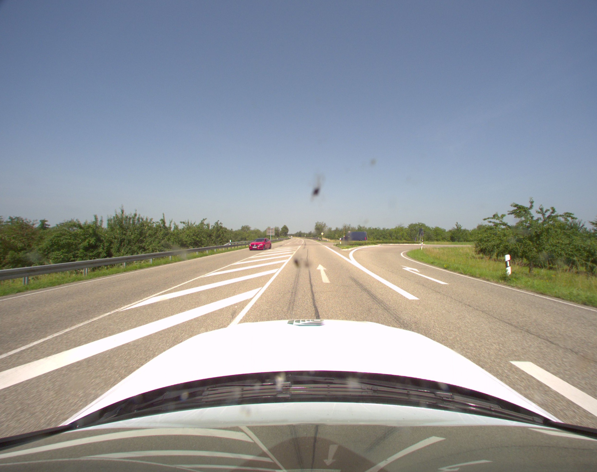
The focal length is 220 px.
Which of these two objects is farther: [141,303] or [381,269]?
[381,269]

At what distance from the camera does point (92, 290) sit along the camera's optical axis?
272 inches

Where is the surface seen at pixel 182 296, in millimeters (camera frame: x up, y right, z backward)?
(-1624, -3193, -5925)

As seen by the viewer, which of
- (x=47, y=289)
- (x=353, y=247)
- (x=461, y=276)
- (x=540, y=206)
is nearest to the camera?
(x=47, y=289)

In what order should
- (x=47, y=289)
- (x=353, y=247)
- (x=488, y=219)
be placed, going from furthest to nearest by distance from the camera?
(x=353, y=247) → (x=488, y=219) → (x=47, y=289)

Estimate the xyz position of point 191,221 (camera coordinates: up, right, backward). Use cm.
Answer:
(167, -1383, -2777)

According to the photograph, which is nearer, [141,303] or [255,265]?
[141,303]

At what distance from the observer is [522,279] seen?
807 centimetres

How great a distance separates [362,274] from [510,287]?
15.4 ft

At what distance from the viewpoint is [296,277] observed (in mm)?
8460

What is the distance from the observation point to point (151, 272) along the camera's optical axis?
10.4 m

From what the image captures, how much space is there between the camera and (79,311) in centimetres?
486

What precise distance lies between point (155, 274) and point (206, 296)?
18.9 feet

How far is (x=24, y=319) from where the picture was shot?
4424 mm

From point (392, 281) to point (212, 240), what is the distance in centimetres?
3316

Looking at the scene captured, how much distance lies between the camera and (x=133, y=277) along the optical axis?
9.27m

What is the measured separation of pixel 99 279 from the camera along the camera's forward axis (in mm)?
8777

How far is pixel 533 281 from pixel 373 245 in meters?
24.7

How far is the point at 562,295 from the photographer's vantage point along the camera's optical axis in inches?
237

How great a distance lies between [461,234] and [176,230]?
65983 millimetres

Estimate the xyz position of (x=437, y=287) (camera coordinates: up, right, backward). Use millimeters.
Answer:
(-1604, 4117, -6826)

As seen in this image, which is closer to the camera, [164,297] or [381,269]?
[164,297]

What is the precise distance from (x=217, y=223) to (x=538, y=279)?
34.9 meters
